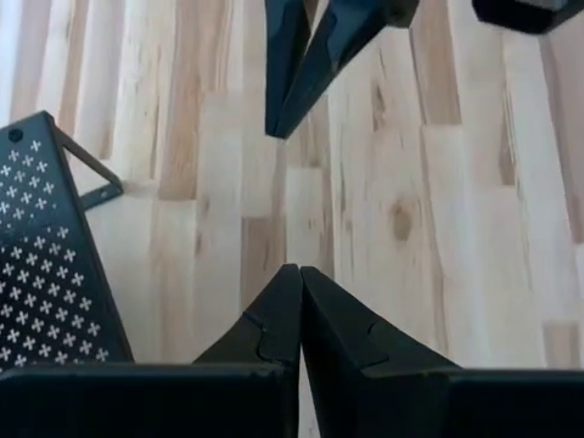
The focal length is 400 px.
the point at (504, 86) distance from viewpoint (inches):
17
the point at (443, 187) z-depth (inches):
16
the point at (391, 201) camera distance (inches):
15
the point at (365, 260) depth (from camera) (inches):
15
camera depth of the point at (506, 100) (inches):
16
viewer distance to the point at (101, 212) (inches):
15
